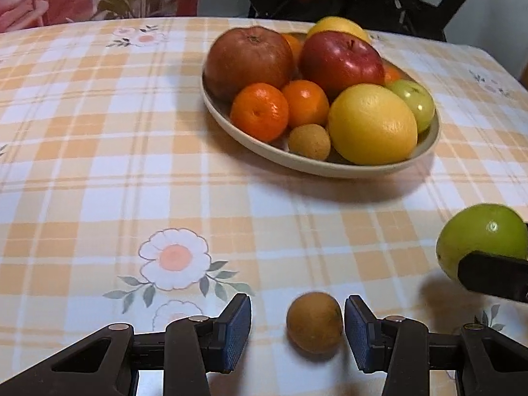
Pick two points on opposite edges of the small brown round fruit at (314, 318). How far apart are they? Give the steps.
Actual size ~ 2.9 cm
Endpoints: (314, 291), (314, 353)
Apparent size = 353 - 291 = 62 px
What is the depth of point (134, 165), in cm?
22.3
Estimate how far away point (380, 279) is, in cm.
20.5
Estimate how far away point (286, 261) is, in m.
0.20
